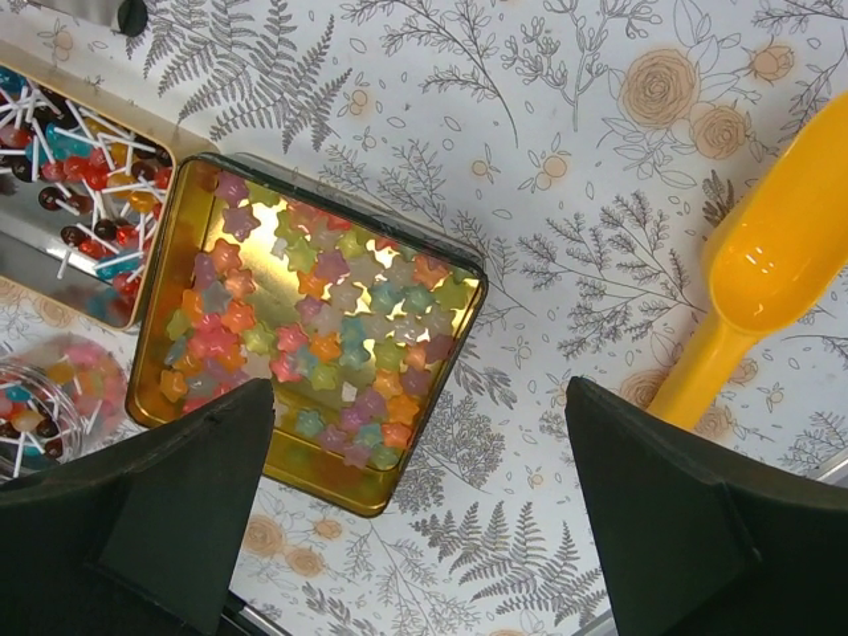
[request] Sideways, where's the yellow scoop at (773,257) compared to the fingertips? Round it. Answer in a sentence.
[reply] The TCP must translate sideways to align with the yellow scoop at (773,257), by 0.18 metres to the right.
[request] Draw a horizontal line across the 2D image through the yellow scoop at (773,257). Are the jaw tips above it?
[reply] No.
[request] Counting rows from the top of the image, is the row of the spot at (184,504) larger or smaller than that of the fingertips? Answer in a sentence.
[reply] The row number is larger for the spot at (184,504).
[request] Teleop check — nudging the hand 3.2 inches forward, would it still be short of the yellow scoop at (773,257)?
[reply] Yes
